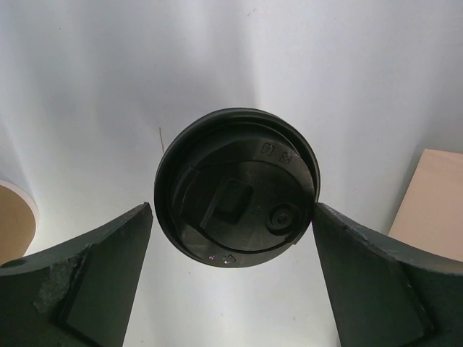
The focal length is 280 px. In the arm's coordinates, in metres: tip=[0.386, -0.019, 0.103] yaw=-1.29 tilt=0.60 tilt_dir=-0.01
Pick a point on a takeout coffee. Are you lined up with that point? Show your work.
Takeout coffee: at (236, 190)
Going straight down, the gripper lands at: (230, 209)
Gap right in the image ~ 0.000 m
Gap up in the image ~ 0.016 m
Image right, in the arm's axes = (cos(yaw), sin(yaw)) = (cos(-1.29), sin(-1.29)) = (0.277, -0.961)
Image up, in the arm's axes = (-sin(yaw), cos(yaw)) = (0.961, 0.277)
Move = gap right * image right + gap up * image up = 0.000 * (0.277, -0.961) + 0.016 * (0.961, 0.277) = (0.015, 0.004) m
New position = tip + move = (0.386, -0.019) + (0.015, 0.004) = (0.401, -0.015) m
Length of the move = sqrt(0.015**2 + 0.004**2) = 0.016 m
Lined up (within 0.02 m)? 0.016 < 0.02, so yes
